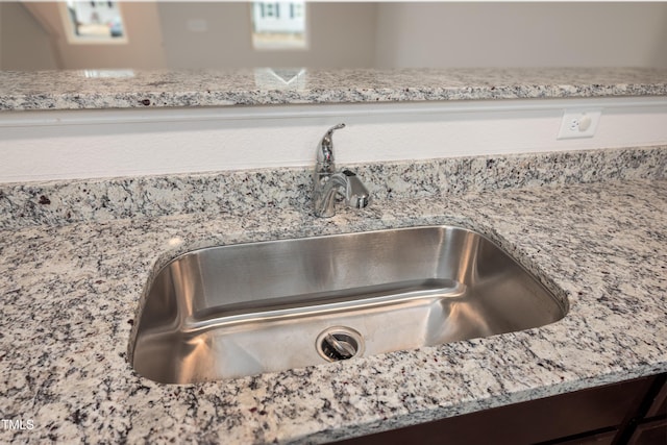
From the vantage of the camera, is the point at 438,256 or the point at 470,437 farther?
the point at 438,256

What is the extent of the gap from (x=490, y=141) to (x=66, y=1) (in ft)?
20.4

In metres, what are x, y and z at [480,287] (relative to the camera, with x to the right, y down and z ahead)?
(0.32, 0.14, 0.83)

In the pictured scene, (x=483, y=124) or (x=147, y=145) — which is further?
(x=483, y=124)

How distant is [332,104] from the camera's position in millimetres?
803

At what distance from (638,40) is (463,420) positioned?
6.76 ft

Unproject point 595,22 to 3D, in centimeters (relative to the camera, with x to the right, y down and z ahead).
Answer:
(137, -105, 202)

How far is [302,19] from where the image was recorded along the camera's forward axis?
539 cm

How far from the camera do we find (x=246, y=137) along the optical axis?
0.80 m

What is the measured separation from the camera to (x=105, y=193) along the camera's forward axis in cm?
77

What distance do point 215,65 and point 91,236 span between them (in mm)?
5197

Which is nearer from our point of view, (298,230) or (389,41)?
(298,230)

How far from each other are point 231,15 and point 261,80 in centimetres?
497

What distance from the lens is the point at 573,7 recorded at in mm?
2133

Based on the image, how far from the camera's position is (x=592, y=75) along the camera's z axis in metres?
1.01

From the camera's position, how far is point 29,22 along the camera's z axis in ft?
13.7

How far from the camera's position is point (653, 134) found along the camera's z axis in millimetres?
1036

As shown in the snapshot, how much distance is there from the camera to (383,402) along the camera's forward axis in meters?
0.43

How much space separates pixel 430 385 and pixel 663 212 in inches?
30.9

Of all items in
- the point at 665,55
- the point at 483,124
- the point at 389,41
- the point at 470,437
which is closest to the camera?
the point at 470,437

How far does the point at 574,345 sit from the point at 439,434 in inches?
8.5

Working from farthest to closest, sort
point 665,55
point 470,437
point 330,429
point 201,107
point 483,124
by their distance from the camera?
point 665,55
point 483,124
point 201,107
point 470,437
point 330,429

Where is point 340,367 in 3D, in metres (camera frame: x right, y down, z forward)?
(0.01, 0.18, 0.48)
